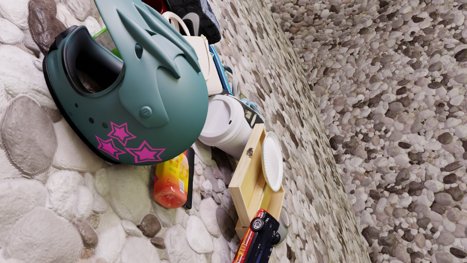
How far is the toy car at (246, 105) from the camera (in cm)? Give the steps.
Opposite edges: (224, 90), (256, 123)
True size parallel to the image plane ≈ 13.1 cm
Apparent size = √((256 − 224)² + (123 − 90)²) = 46 px
Focal length ≈ 330 px
Depth = focal length × true size ÷ apparent size = 330 × 13.1 ÷ 46 = 94.0 cm
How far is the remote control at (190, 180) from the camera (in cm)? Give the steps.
Opposite edges: (190, 147), (188, 209)
True size parallel to the image plane ≈ 13.0 cm
Apparent size = √((190 − 188)² + (209 − 147)²) = 62 px
Depth = focal length × true size ÷ apparent size = 330 × 13.0 ÷ 62 = 69.2 cm
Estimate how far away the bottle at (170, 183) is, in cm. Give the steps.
Opposite edges: (179, 154), (176, 208)
True size parallel to the image plane ≈ 10.2 cm
Apparent size = √((179 − 176)² + (208 − 154)²) = 54 px
Depth = focal length × true size ÷ apparent size = 330 × 10.2 ÷ 54 = 62.3 cm
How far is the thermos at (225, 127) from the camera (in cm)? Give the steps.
Opposite edges: (232, 97), (210, 146)
True size parallel to the image plane ≈ 14.1 cm
Apparent size = √((232 − 210)² + (146 − 97)²) = 54 px
Depth = focal length × true size ÷ apparent size = 330 × 14.1 ÷ 54 = 86.2 cm
